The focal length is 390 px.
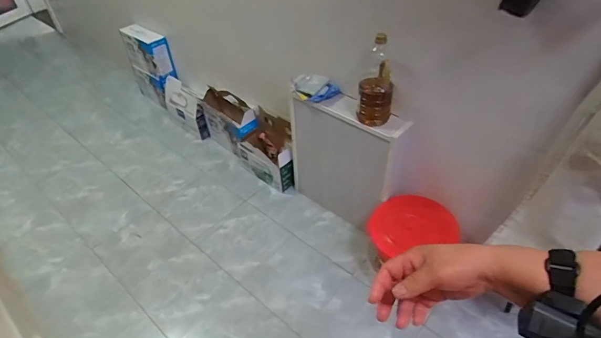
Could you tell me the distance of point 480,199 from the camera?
118.4 cm

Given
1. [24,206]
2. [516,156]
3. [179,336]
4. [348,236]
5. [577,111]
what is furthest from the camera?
[24,206]

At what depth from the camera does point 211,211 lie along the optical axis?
1739mm

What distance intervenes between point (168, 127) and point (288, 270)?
112.2 centimetres

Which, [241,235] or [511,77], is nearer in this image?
[511,77]

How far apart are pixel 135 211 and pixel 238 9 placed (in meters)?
1.026

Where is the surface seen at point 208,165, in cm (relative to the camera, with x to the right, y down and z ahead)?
(-45.8, -1.7, 194.1)

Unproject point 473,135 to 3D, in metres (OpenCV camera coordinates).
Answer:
(0.477, -0.094, 1.080)

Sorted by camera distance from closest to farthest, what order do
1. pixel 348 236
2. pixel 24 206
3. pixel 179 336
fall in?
pixel 179 336 → pixel 348 236 → pixel 24 206

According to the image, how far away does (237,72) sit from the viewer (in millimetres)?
2044

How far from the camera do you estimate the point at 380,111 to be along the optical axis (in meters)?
1.246

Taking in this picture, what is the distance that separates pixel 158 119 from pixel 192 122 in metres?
0.279

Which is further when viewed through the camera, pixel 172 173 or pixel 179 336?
pixel 172 173

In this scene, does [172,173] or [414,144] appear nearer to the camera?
[414,144]

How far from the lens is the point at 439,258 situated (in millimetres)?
414

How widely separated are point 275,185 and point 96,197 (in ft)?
2.838

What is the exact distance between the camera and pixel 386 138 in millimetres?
1243

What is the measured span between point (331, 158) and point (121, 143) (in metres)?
1.314

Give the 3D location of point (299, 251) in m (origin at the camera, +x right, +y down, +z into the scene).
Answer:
(-0.005, 0.328, 1.559)

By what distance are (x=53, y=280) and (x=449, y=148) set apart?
4.914ft

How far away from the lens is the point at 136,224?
1.730 m

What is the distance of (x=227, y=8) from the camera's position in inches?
69.70

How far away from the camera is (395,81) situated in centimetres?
121.1
